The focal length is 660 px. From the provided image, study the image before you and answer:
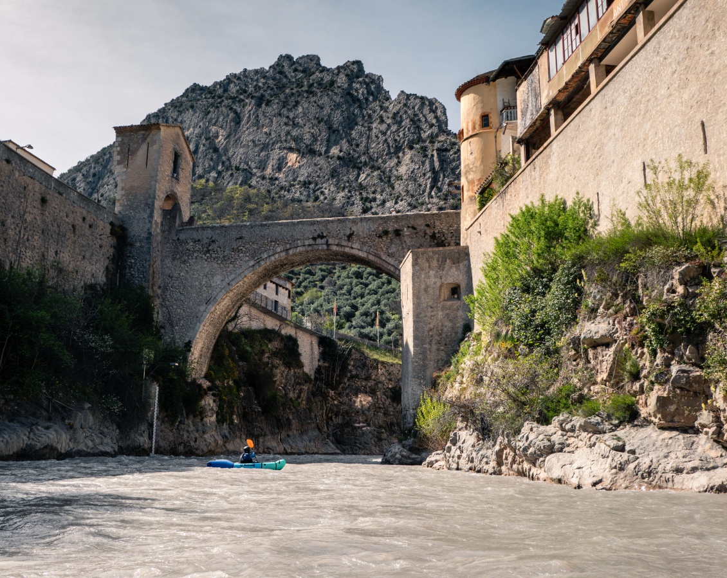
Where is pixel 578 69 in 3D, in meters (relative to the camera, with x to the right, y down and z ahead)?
(4.42, -4.54, 13.66)

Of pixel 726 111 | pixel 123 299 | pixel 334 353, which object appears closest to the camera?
pixel 726 111

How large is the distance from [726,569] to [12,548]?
14.7 feet

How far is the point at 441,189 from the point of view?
55.6 m

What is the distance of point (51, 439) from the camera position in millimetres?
14422

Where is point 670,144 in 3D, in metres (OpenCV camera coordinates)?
(4.52, -2.12, 9.74)

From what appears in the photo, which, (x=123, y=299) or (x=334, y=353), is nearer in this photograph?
(x=123, y=299)

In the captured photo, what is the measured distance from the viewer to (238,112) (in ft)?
231

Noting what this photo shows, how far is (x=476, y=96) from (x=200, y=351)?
495 inches

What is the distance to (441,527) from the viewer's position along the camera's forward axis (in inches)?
218

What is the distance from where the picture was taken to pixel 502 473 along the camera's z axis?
36.0ft

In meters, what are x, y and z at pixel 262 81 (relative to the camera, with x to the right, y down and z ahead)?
(-11.09, -22.75, 72.56)

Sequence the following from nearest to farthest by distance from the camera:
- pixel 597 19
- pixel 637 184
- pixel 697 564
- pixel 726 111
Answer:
pixel 697 564 → pixel 726 111 → pixel 637 184 → pixel 597 19

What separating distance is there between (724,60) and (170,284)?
18165mm

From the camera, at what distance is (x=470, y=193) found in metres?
20.7

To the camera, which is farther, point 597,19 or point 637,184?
point 597,19

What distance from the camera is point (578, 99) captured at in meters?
15.0

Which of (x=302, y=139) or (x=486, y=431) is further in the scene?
(x=302, y=139)

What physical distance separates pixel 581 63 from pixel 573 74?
1.06 metres

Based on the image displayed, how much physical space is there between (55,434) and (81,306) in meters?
3.71

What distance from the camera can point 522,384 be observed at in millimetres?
10984

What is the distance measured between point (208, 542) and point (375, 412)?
31.6 meters

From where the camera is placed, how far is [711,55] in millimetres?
8898
